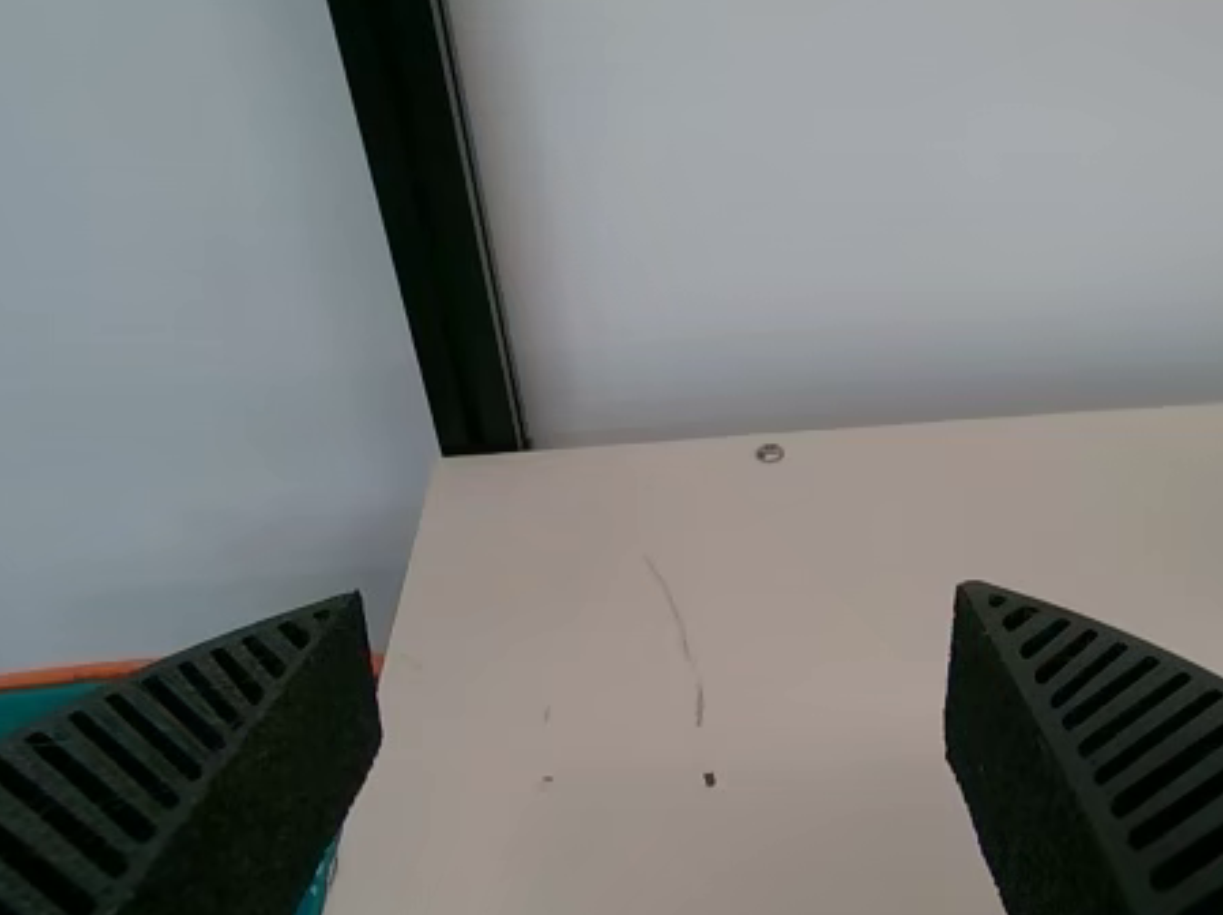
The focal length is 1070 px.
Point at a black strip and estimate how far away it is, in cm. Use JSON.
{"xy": [390, 25], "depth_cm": 39.9}
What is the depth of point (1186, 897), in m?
0.08
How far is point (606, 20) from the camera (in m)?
0.44
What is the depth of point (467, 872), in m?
0.35
